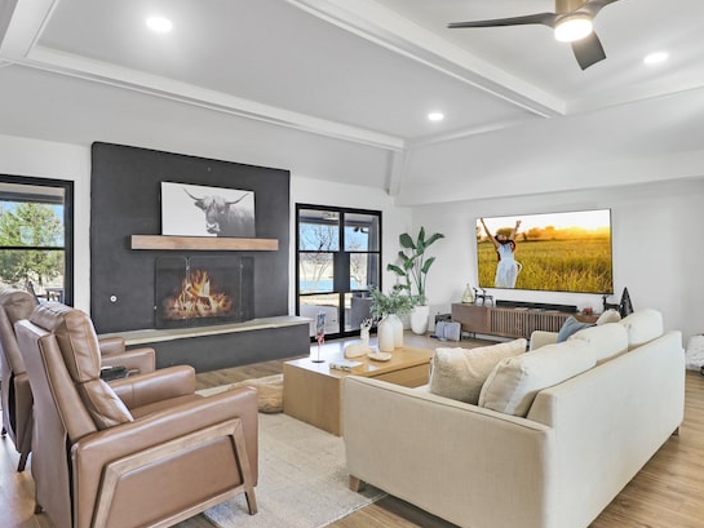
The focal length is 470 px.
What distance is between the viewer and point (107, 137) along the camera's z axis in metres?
5.18

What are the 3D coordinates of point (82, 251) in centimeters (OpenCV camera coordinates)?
(-297, -14, 517)

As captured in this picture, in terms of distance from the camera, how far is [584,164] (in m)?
6.20

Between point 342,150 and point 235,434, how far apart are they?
16.5ft

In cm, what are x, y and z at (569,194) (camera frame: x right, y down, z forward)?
(316, -102, 691)

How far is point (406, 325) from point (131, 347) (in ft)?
16.5

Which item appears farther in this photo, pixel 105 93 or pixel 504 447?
pixel 105 93

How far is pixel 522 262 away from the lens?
7.35 meters

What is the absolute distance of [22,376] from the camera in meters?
3.05

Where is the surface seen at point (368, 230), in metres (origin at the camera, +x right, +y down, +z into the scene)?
(0.29, -0.59, 8.31)

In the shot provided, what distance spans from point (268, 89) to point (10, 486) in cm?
379

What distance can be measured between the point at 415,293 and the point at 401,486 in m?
6.26

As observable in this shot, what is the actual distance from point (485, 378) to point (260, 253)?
4.70 meters

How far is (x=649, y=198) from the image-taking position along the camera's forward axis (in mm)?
6156

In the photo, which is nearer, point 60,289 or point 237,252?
point 60,289

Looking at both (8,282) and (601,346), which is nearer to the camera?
(601,346)

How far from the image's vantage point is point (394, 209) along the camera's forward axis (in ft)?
28.3

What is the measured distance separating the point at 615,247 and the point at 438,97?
342 cm

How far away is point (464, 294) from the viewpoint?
789 centimetres

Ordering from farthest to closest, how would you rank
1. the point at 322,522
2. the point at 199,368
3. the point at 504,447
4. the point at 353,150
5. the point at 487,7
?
the point at 353,150 > the point at 199,368 > the point at 487,7 > the point at 322,522 > the point at 504,447

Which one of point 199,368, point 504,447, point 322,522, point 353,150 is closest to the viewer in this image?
point 504,447

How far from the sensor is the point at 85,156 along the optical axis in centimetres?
523

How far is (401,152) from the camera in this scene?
7.25m
